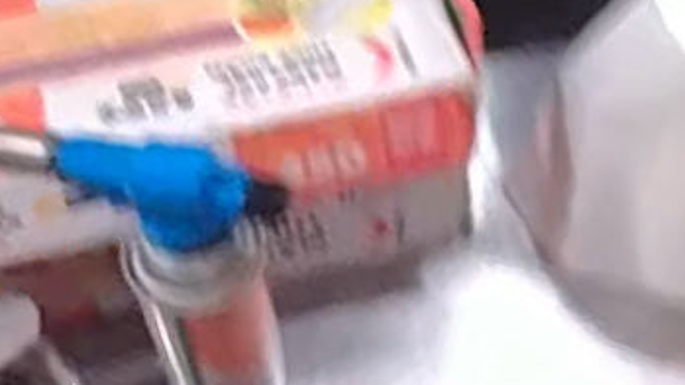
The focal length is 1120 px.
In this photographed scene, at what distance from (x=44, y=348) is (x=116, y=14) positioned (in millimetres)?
190

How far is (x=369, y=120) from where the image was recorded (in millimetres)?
584

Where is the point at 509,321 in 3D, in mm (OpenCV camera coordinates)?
(100, 77, 672)

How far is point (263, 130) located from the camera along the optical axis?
22.92 inches

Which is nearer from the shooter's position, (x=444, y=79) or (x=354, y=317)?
(x=444, y=79)

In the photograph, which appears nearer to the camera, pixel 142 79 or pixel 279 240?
pixel 142 79

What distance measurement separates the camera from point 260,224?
51.0 centimetres

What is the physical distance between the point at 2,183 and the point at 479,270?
286 mm

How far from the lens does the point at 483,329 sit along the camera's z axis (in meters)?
0.670

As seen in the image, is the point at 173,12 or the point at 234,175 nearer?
the point at 234,175

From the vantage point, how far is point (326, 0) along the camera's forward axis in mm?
630

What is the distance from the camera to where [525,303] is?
67.5 centimetres

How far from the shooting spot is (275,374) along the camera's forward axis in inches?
25.25

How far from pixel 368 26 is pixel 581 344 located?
8.94 inches

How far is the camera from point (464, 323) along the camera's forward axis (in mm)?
672

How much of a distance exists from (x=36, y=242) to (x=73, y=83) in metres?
0.090

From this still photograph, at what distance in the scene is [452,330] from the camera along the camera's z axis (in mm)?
670

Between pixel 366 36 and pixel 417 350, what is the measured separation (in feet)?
0.625

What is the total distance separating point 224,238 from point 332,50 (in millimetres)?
145

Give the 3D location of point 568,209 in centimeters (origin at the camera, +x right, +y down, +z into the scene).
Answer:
(13.4, 1.0, 66.3)

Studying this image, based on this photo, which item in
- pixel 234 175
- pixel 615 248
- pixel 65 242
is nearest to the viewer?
pixel 234 175

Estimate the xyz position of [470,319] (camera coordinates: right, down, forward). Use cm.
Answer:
(7.7, 7.6, 67.3)

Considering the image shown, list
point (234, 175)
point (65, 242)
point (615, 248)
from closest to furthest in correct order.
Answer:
1. point (234, 175)
2. point (65, 242)
3. point (615, 248)
